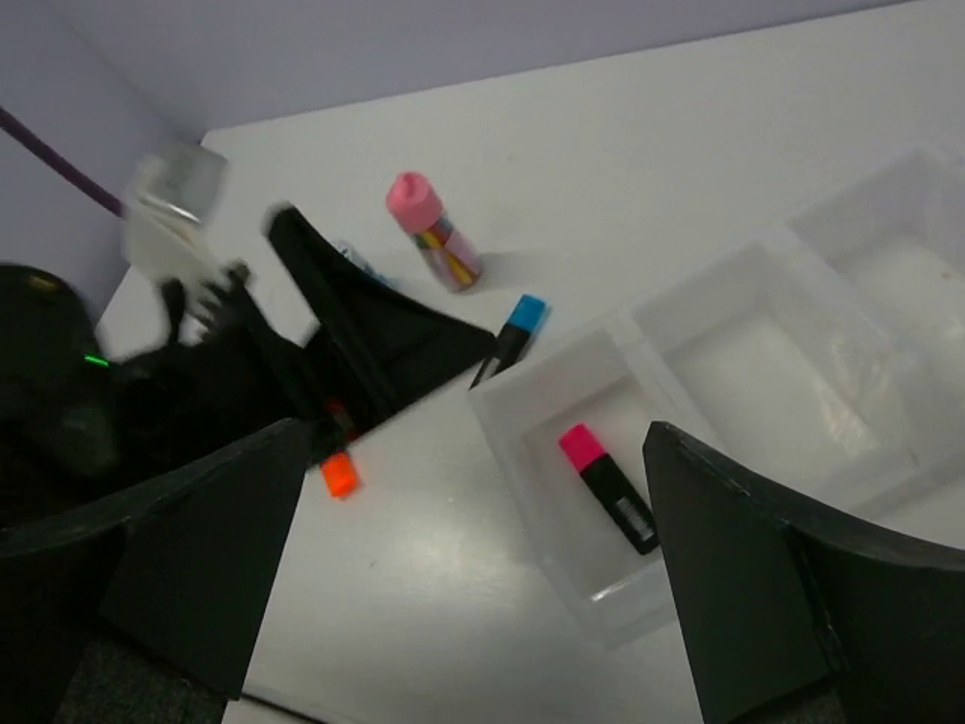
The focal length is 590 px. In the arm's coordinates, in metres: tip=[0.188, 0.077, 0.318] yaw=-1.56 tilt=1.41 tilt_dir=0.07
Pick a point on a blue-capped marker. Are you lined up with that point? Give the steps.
Blue-capped marker: pixel (523, 320)
Spot straight below the gripper: (664, 600)
Gap right in the image ≈ -0.087 m
Gap up in the image ≈ 0.234 m
Image right, in the arm's axes = (cos(yaw), sin(yaw)) = (cos(-1.56), sin(-1.56)) = (0.011, -1.000)
Image up, in the arm's axes = (-sin(yaw), cos(yaw)) = (1.000, 0.011)
Move = gap right × image right + gap up × image up = -0.087 × (0.011, -1.000) + 0.234 × (1.000, 0.011) = (0.233, 0.090) m
Target = tip + move = (0.188, 0.077) + (0.233, 0.090) = (0.421, 0.167) m
Length of the move = √(0.233² + 0.090²) = 0.250 m
Lined up (within 0.02 m)? 0.250 ≥ 0.02, so no
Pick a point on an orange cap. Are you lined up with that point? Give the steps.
Orange cap: pixel (340, 474)
Spot straight below the gripper: (664, 600)
Gap right in the image ≈ -0.265 m
Gap up in the image ≈ 0.117 m
Image right, in the arm's axes = (cos(yaw), sin(yaw)) = (cos(-1.56), sin(-1.56)) = (0.011, -1.000)
Image up, in the arm's axes = (-sin(yaw), cos(yaw)) = (1.000, 0.011)
Move = gap right × image right + gap up × image up = -0.265 × (0.011, -1.000) + 0.117 × (1.000, 0.011) = (0.114, 0.266) m
Target = tip + move = (0.188, 0.077) + (0.114, 0.266) = (0.302, 0.343) m
Length of the move = √(0.114² + 0.266²) = 0.289 m
Lined up (within 0.02 m)? 0.289 ≥ 0.02, so no
